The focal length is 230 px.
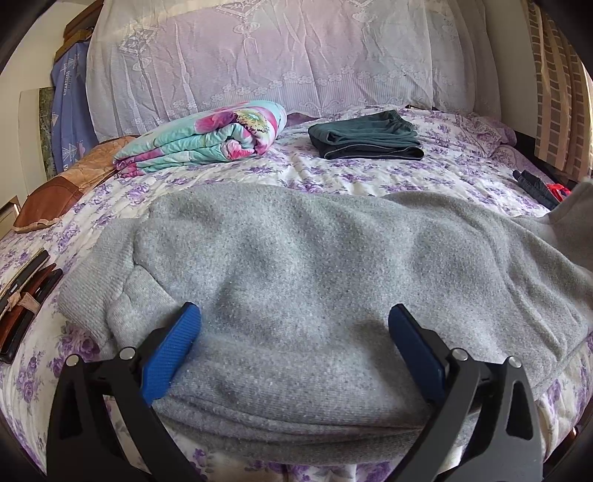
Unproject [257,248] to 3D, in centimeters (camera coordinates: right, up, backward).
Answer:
(-2.0, -0.3, -12.3)

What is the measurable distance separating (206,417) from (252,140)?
0.483 metres

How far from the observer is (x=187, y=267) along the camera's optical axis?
0.350ft

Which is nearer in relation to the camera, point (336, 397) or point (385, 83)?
point (336, 397)

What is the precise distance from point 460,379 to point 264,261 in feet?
0.348

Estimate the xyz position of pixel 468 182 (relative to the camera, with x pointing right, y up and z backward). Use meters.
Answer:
(0.360, 0.124, -0.357)

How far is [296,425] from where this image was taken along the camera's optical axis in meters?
0.068

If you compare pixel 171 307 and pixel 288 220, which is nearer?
pixel 171 307

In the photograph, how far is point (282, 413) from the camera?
7.0cm

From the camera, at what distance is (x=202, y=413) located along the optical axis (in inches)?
2.72

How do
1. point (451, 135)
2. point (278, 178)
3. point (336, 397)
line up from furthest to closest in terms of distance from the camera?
point (451, 135) > point (278, 178) > point (336, 397)

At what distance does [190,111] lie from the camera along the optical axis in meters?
0.737

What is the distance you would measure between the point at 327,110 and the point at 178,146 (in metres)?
0.572

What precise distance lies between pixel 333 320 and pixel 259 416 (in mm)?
58

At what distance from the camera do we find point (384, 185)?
324 mm

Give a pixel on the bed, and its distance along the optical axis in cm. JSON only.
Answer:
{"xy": [334, 178], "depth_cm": 34.8}

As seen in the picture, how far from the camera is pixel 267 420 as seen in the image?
0.226 ft

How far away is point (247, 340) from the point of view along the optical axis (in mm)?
98
